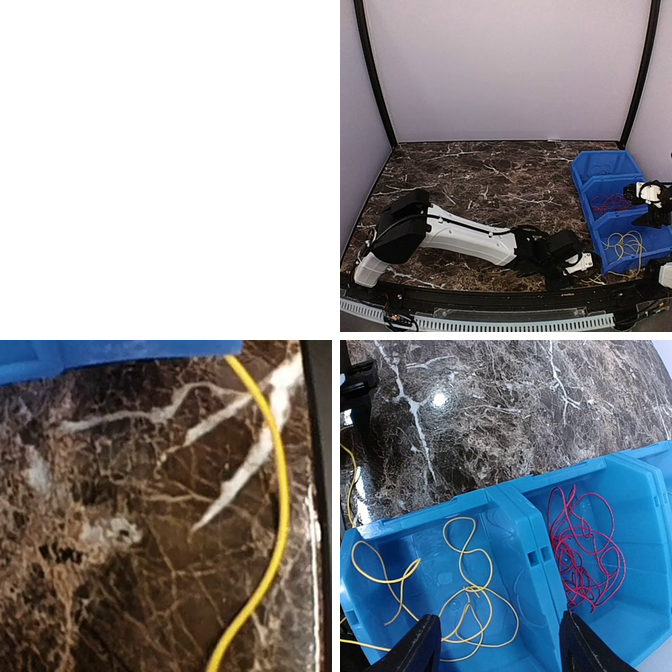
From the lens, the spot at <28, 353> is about 8.9 cm away.
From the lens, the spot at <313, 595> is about 10.0 cm away.
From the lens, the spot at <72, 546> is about 10.9 cm away.
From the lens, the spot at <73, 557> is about 10.8 cm away.
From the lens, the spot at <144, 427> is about 11.4 cm away.
